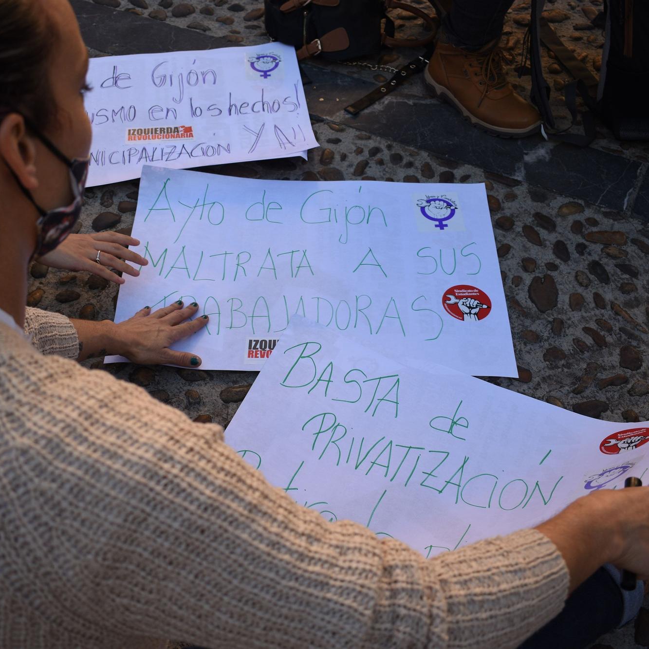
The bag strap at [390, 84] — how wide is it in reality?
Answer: 0.02 m
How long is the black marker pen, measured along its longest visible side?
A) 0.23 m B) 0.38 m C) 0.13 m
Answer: C
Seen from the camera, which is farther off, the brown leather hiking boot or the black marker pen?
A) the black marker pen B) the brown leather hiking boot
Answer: B
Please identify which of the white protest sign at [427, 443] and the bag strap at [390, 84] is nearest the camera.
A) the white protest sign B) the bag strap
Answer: A
